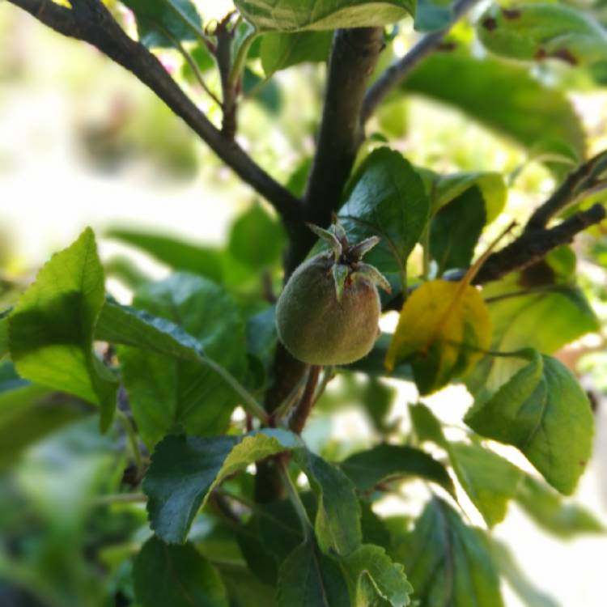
the small green fruit located at 331,303 real width ... 1 in
the small green fruit located at 331,303 to the green leaf located at 64,327 dist ... 3 in
